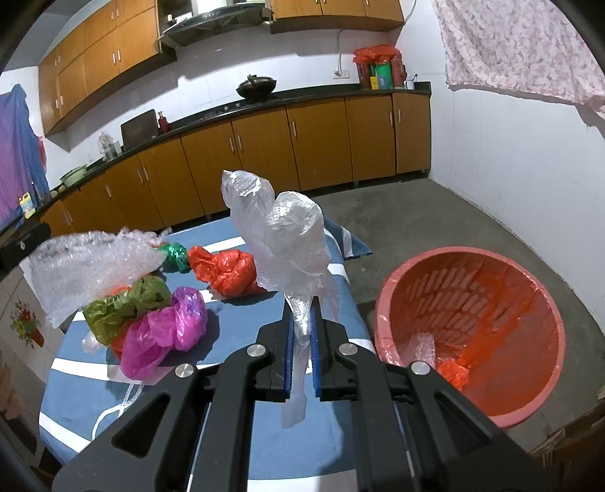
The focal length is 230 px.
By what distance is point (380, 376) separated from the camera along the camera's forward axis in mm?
62

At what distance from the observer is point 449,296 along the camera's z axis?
0.341 meters

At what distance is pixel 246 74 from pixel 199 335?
2124mm

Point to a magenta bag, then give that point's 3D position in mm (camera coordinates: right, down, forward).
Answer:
(163, 333), at (-153, 95, 210)

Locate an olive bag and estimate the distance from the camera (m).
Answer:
(125, 307), 0.214 m

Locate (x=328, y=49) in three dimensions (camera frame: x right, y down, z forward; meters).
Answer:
(0.228, -1.778, 1.535)

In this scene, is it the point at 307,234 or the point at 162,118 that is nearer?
the point at 307,234

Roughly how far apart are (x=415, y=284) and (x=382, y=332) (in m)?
0.132

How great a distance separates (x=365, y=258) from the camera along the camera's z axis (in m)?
1.103

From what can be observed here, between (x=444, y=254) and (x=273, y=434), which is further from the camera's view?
(x=444, y=254)

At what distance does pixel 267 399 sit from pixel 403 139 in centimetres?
192.7

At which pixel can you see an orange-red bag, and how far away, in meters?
[226, 271], 0.289 meters

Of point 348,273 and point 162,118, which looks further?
point 162,118

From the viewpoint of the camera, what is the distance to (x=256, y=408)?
0.174 metres

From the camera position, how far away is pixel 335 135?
150.9 cm

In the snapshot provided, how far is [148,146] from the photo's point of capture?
1300 mm

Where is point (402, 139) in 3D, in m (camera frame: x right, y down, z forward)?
(0.784, -0.841, 1.568)

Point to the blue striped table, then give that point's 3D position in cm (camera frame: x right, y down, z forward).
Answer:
[271, 441], at (-2.7, 16.6, 14.6)

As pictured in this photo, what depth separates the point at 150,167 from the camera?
1.385m

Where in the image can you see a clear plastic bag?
[287,242]

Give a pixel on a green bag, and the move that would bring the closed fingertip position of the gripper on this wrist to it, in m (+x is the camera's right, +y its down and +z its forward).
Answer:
(175,255), offset (-0.220, -0.021, 0.231)

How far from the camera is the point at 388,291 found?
264 millimetres

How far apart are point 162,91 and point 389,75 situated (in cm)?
203.2
